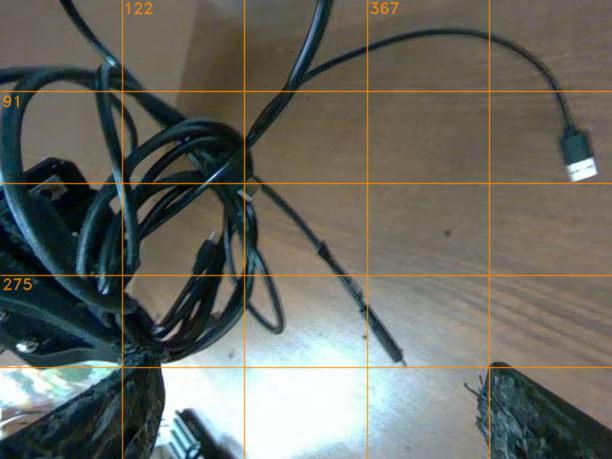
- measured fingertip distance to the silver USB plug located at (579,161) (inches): 10.9
